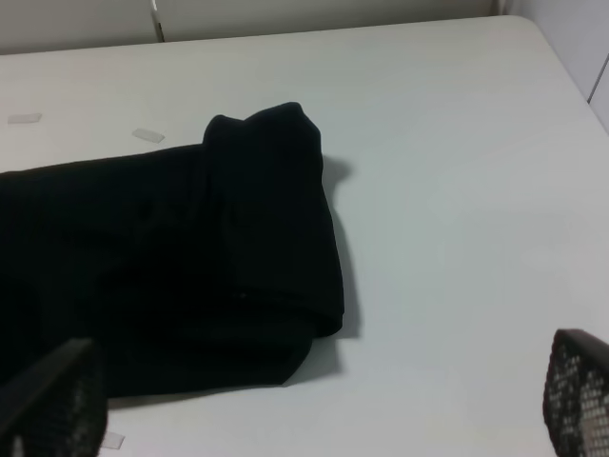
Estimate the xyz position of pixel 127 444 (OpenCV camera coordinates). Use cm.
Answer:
(-11.4, 13.7, 37.2)

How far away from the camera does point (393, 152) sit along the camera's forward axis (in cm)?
54.5

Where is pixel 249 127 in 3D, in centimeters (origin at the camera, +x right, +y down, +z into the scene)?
(-4.9, -8.8, 50.3)

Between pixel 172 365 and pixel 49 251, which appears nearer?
pixel 172 365

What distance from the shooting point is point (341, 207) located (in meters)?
0.501

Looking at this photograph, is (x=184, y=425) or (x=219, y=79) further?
(x=219, y=79)

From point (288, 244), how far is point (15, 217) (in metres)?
0.227

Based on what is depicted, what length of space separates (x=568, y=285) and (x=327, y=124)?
0.265 meters

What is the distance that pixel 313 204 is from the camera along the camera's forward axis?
0.465m

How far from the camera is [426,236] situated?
1.563 feet

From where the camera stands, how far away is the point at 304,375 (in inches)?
15.69

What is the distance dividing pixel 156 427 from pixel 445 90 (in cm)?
42.8

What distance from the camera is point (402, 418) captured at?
0.378 m

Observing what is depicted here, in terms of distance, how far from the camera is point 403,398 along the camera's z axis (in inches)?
15.21

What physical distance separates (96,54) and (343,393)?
1.596 feet

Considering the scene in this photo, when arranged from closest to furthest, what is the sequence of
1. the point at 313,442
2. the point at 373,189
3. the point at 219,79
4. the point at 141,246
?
1. the point at 313,442
2. the point at 141,246
3. the point at 373,189
4. the point at 219,79

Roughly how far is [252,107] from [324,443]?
35.0 centimetres

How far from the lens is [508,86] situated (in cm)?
60.8

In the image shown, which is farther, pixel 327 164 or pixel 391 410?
pixel 327 164

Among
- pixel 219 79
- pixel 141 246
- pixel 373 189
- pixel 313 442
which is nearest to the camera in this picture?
pixel 313 442

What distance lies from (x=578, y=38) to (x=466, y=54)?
0.111 meters

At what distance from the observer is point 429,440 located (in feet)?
1.207

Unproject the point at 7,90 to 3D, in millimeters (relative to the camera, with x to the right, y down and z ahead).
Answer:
(-317, -146, 620)
